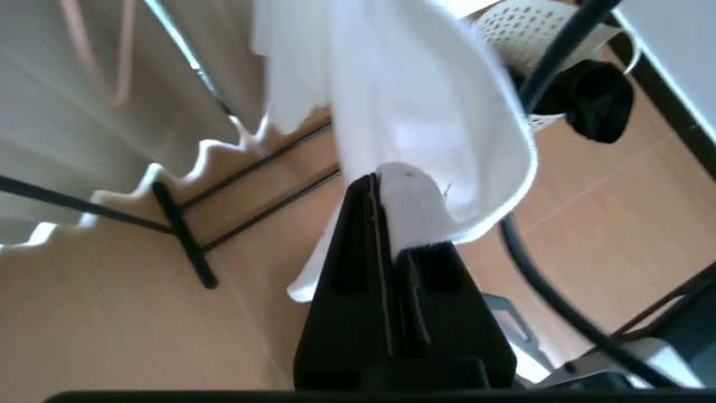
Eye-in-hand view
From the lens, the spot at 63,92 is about 67.0 centimetres away.
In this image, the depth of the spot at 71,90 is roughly 68.1 centimetres.
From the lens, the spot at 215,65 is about 83.2 centimetres away.
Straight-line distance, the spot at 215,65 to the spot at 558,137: 119.6 centimetres.
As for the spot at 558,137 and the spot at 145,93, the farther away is the spot at 558,137.
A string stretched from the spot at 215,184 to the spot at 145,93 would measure 42.0 centimetres.
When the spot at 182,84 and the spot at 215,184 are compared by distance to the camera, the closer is the spot at 182,84.
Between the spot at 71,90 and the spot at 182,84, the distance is 23.0 centimetres.
